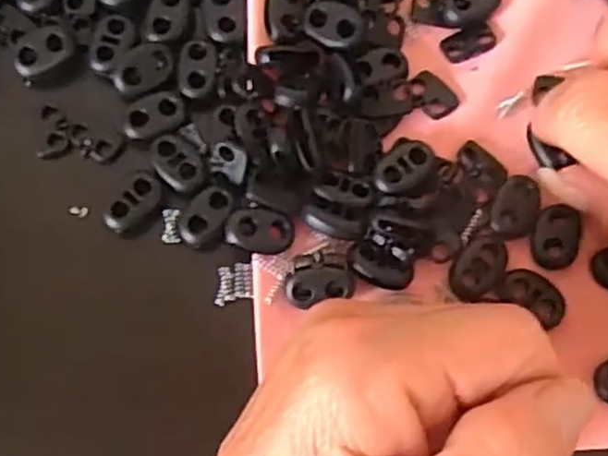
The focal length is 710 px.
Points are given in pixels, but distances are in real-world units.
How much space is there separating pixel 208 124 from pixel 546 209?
0.114 metres

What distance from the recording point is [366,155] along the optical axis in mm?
234

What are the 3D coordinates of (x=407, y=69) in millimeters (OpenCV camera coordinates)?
(35, -52, 248)

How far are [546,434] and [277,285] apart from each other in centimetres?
10.1

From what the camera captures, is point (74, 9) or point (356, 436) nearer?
point (356, 436)

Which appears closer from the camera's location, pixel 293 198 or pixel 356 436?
pixel 356 436

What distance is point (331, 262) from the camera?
221mm

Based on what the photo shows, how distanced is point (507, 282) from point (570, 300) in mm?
21

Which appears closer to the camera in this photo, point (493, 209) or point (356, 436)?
point (356, 436)

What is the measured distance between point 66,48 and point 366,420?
0.168 meters

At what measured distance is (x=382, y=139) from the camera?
242 millimetres

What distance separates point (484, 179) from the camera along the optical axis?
0.236 metres

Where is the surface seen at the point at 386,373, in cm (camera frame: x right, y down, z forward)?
(1.8, 3.1, 14.8)

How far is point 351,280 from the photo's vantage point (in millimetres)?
222

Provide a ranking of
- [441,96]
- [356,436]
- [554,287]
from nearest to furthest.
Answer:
[356,436], [554,287], [441,96]

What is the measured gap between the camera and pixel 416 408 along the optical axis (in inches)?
5.91

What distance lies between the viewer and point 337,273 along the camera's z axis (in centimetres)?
22.1

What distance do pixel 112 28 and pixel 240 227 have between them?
0.276 feet

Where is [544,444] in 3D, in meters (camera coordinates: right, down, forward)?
(0.051, 0.046, 0.146)

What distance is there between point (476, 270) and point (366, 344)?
0.088 meters

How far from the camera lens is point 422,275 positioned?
23.0 cm

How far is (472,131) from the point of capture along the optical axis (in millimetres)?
244

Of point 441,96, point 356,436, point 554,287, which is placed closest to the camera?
point 356,436
